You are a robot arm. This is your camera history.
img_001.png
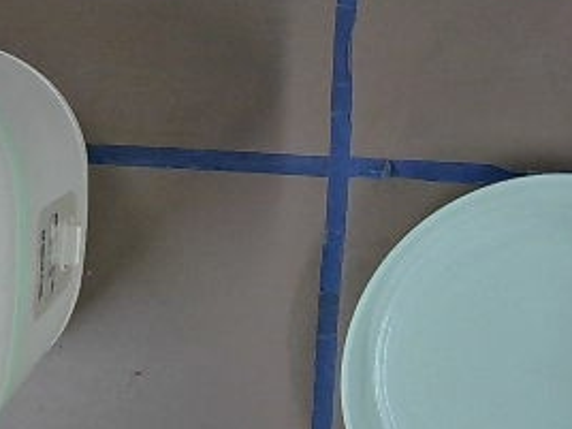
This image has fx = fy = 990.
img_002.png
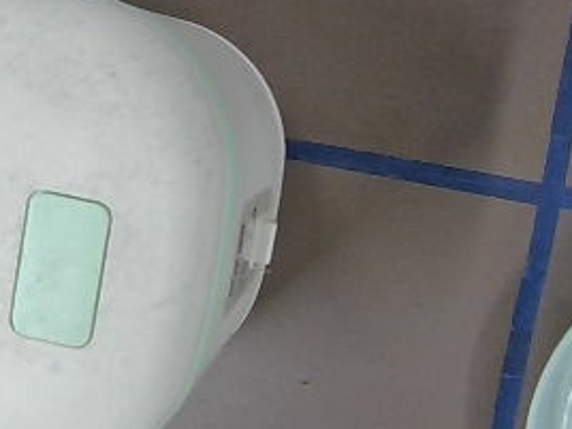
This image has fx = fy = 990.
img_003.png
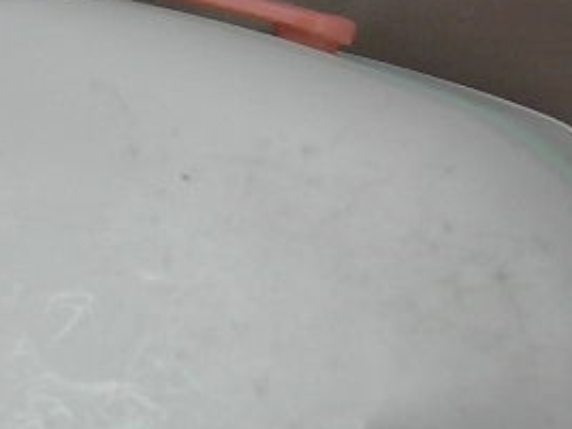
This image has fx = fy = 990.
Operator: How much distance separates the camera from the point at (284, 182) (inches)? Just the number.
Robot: 6.7
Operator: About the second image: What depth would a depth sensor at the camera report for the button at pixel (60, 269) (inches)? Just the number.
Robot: 11.7
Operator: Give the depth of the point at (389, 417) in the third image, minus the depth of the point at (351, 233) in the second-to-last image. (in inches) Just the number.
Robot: -12.0
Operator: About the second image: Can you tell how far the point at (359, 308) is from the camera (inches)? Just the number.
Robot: 18.6
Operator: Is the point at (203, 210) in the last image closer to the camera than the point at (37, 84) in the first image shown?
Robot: Yes.
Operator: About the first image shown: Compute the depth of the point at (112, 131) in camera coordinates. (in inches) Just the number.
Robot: 19.2
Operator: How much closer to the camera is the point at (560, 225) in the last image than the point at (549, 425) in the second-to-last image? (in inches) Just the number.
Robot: 11.2
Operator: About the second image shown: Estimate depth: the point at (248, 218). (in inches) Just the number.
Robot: 14.1
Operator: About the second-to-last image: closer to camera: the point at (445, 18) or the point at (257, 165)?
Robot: point at (257, 165)
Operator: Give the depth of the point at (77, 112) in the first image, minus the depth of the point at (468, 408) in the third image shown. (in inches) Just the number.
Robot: 12.8
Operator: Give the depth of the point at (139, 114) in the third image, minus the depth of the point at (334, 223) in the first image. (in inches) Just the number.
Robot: -12.3
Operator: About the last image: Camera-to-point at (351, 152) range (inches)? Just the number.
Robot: 6.6
